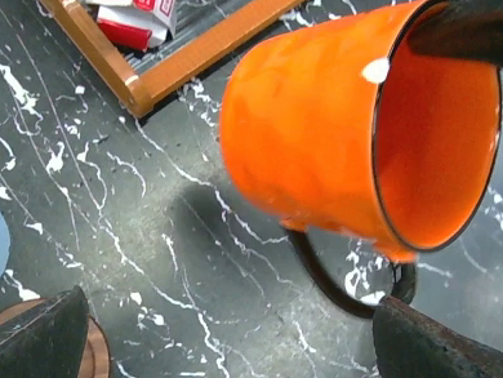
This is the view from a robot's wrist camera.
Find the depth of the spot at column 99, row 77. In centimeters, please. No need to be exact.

37 centimeters

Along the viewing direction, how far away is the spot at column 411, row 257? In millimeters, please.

186 millimeters

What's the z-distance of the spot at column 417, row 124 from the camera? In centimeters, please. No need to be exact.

23 centimeters

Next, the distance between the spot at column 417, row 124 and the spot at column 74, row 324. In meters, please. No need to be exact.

0.17 meters

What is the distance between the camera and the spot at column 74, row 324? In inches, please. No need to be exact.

5 inches

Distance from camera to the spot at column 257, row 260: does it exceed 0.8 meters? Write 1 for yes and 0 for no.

0

